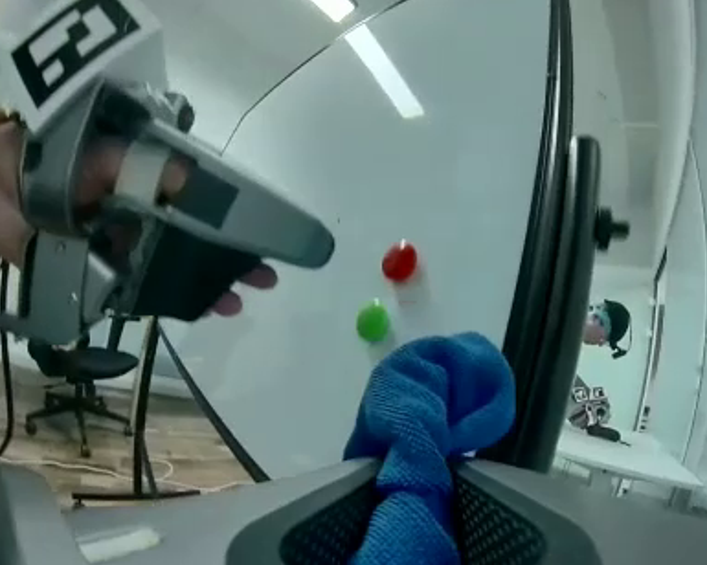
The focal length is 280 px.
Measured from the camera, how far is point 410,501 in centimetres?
6.6

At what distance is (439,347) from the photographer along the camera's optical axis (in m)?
0.101

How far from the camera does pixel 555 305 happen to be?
123 millimetres

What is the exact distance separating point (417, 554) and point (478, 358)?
0.072m

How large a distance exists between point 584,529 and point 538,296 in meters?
0.120

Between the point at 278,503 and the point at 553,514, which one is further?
the point at 278,503

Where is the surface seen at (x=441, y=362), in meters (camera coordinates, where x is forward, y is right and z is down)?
(0.099, 0.033, 0.031)

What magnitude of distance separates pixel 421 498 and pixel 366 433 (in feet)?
0.108

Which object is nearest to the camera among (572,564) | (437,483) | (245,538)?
(572,564)

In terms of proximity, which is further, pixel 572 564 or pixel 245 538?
pixel 245 538

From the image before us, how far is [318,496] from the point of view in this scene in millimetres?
65

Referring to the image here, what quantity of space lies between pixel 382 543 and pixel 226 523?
0.138 ft

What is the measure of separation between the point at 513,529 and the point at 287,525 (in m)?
0.058

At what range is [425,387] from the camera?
0.095 m

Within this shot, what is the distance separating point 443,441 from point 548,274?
11.0 centimetres

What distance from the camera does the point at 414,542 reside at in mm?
56

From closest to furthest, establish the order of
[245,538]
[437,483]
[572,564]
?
1. [572,564]
2. [245,538]
3. [437,483]

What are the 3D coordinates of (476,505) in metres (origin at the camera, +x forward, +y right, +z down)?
(0.062, 0.034, 0.068)

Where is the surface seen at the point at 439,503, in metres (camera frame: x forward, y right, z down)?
(0.068, 0.024, 0.070)

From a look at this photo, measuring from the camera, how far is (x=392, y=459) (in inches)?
3.22

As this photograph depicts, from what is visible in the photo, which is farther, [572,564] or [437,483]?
[437,483]

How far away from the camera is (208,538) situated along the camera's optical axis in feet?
0.147

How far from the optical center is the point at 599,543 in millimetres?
26
